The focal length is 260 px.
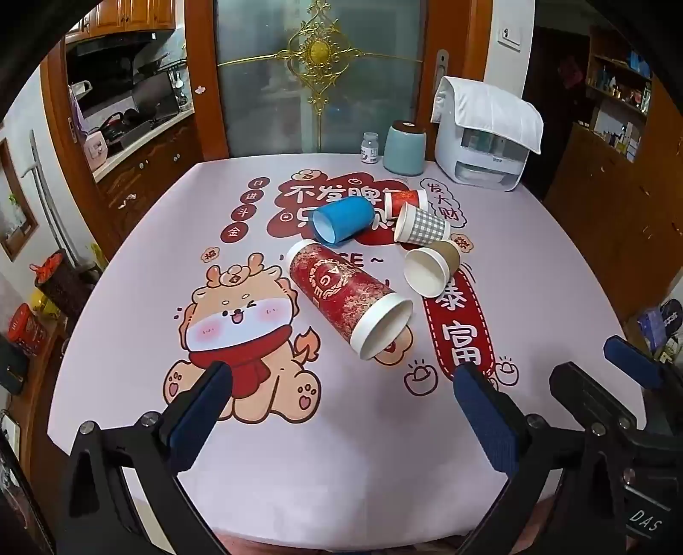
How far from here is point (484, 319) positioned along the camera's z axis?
0.357 meters

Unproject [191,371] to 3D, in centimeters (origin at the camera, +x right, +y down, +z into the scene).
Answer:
(-19.5, 10.7, 29.3)

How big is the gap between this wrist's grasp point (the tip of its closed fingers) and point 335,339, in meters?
0.207

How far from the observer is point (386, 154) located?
63.4 centimetres

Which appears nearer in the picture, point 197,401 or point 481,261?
point 197,401

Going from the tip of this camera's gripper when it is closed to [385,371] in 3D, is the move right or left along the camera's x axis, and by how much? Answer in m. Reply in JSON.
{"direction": "right", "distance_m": 0.055}

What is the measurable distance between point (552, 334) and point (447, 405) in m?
0.253

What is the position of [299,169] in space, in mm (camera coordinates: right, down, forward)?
(-111, -323, 652)

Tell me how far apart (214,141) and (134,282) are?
560 millimetres

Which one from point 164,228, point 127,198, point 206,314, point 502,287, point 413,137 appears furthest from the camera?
point 127,198

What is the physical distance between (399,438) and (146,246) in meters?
0.580

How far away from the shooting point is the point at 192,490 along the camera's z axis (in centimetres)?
19.5

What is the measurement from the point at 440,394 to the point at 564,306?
0.347m

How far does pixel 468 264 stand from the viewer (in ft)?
1.422

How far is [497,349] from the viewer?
0.324 m

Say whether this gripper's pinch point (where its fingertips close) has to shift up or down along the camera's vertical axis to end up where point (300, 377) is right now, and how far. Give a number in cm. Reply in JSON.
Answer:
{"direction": "down", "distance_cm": 7.0}

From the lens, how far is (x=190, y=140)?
5.464ft

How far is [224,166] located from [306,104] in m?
0.314

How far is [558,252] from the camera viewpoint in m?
0.483

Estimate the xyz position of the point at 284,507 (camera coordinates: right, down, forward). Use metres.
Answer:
(-0.058, 0.227, 0.199)

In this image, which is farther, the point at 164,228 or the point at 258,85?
the point at 258,85

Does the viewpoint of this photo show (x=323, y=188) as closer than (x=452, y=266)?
No

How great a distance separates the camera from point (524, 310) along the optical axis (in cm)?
37.0

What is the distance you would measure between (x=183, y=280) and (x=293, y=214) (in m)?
0.251

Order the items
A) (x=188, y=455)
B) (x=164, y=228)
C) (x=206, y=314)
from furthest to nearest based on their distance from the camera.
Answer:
(x=164, y=228)
(x=206, y=314)
(x=188, y=455)

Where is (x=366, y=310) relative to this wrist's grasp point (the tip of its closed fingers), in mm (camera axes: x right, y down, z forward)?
(27, -13, 138)

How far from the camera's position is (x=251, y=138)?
2.366 ft
